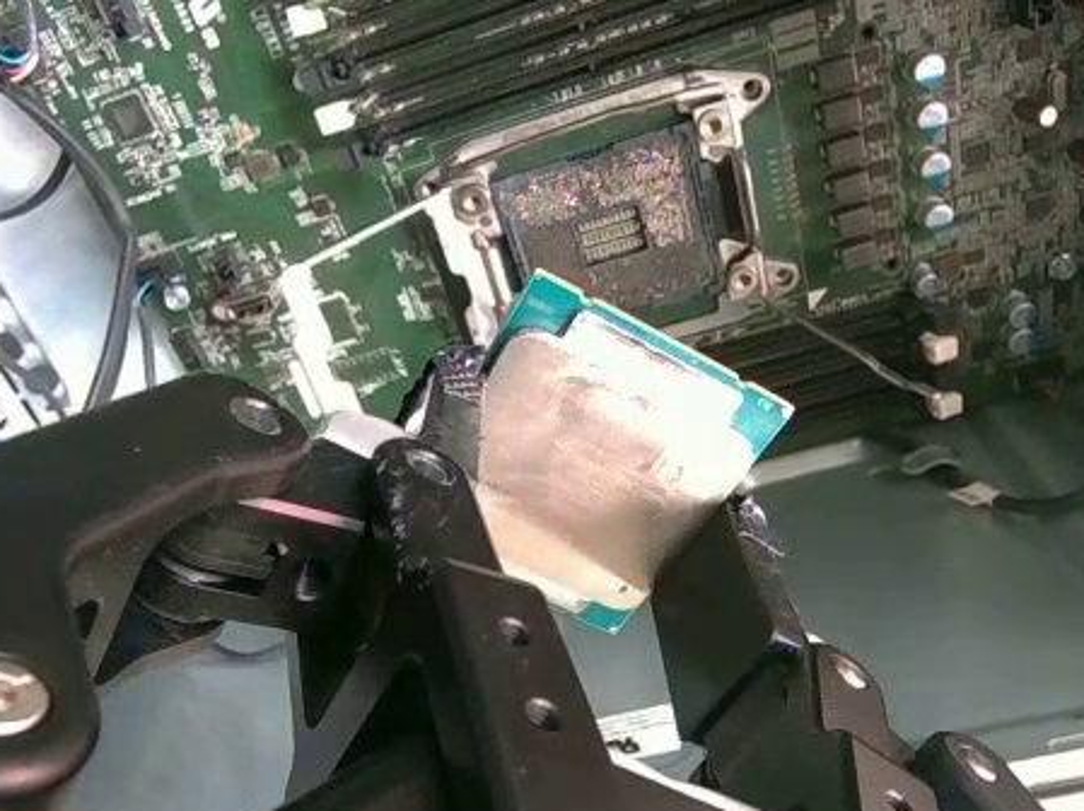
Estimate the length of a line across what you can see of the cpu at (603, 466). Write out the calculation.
True span ≈ 3.8 cm
Edges: (481, 399), (700, 519)
Span in pixels = √((700 − 481)² + (519 − 399)²) = 250 px
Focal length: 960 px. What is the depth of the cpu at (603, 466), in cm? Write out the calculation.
Distance from the camera = focal length × true span / span in pixels = 960 × 3.8 / 250 = 14.6 cm
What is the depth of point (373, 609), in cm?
10.3
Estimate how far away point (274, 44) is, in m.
0.26
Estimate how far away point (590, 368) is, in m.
0.14
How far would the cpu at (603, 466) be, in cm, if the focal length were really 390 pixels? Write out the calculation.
Distance from the camera = focal length × true span / span in pixels = 390 × 3.8 / 250 = 5.9 cm
